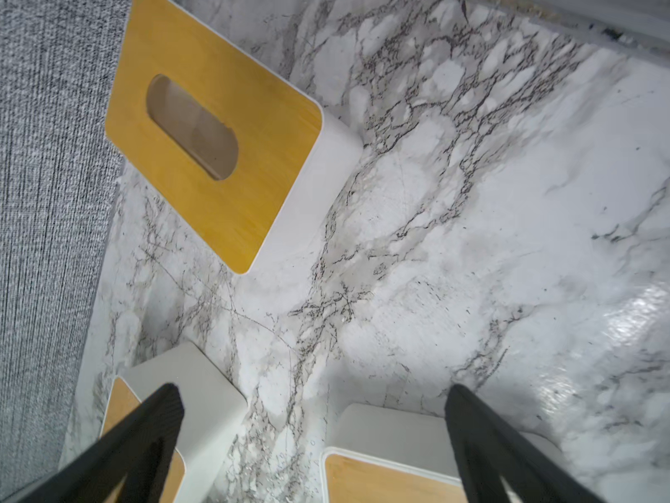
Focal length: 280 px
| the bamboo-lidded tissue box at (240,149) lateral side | Left. |
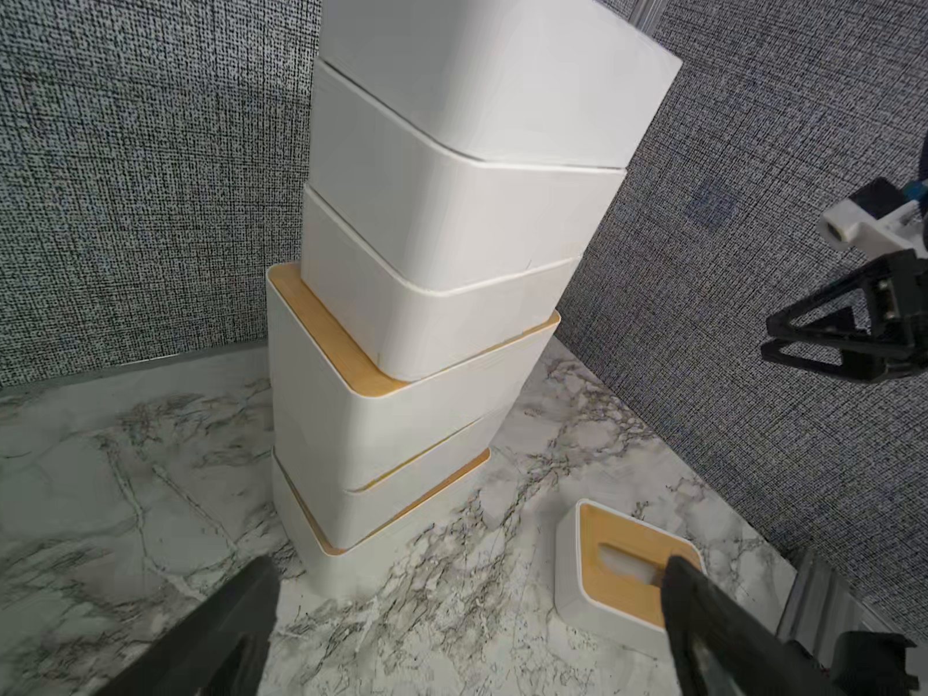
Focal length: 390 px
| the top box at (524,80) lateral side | Right. |
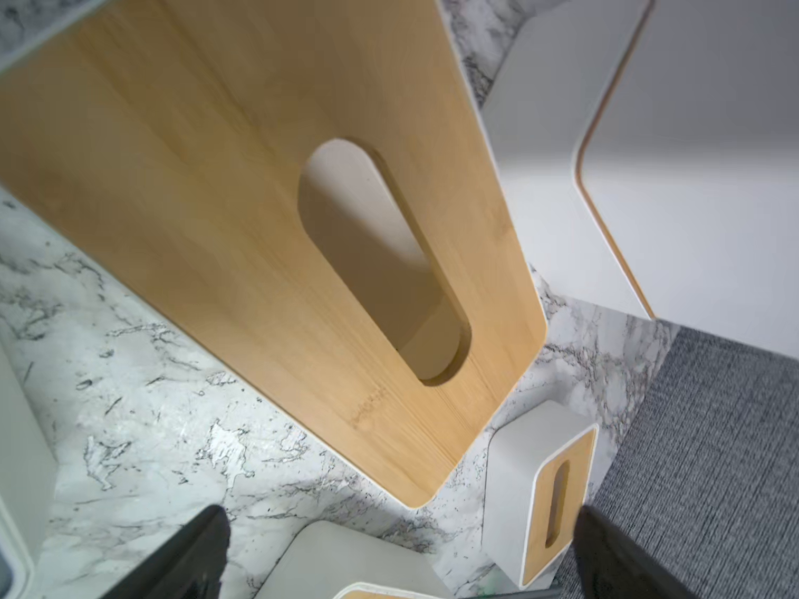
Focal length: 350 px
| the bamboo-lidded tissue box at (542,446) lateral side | Right. |
